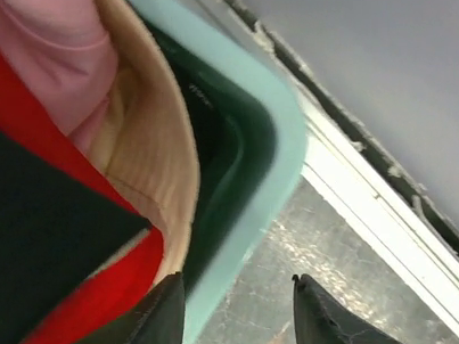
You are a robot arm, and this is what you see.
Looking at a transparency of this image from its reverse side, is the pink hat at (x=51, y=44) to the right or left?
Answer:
right
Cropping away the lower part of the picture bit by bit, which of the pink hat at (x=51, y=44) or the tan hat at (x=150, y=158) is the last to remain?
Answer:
the pink hat
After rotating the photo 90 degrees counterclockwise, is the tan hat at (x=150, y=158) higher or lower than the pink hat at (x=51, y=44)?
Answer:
higher
